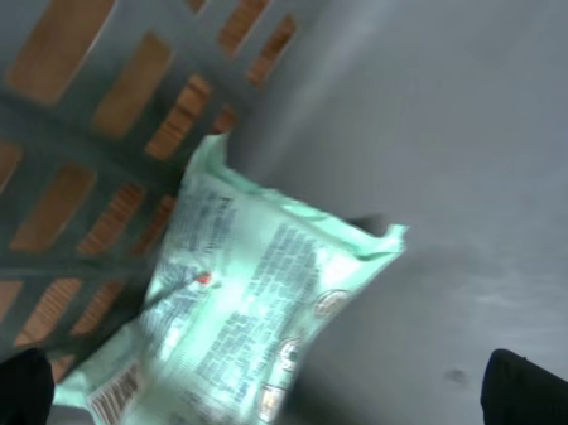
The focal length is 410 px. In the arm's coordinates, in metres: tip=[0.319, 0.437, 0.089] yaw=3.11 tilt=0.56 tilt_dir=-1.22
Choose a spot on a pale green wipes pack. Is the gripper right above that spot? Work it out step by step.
Pale green wipes pack: at (265, 265)
Where the gripper would land: (280, 344)
Gap right in the image ≈ -0.004 m
Gap up in the image ≈ 0.025 m
Image right, in the arm's axes = (cos(yaw), sin(yaw)) = (cos(3.11), sin(3.11)) = (-1.000, 0.032)
Image up, in the arm's axes = (-sin(yaw), cos(yaw)) = (-0.032, -1.000)
Move = gap right * image right + gap up * image up = -0.004 * (-1.000, 0.032) + 0.025 * (-0.032, -1.000) = (0.003, -0.025) m
New position = tip + move = (0.319, 0.437) + (0.003, -0.025) = (0.322, 0.412) m
Distance to move = sqrt(0.003^2 + (-0.025)^2) = 0.025 m
Lined up (within 0.02 m)? 0.025 >= 0.02, so no
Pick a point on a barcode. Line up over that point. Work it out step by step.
Barcode: at (111, 399)
Where the gripper would land: (280, 344)
Gap right in the image ≈ -0.064 m
Gap up in the image ≈ -0.026 m
Image right, in the arm's axes = (cos(yaw), sin(yaw)) = (cos(3.11), sin(3.11)) = (-1.000, 0.032)
Image up, in the arm's axes = (-sin(yaw), cos(yaw)) = (-0.032, -1.000)
Move = gap right * image right + gap up * image up = -0.064 * (-1.000, 0.032) + (-0.026) * (-0.032, -1.000) = (0.065, 0.024) m
New position = tip + move = (0.319, 0.437) + (0.065, 0.024) = (0.384, 0.461) m
Distance to move = sqrt(0.065^2 + 0.024^2) = 0.069 m
Already lined up (within 0.02 m)? 0.069 >= 0.02, so no
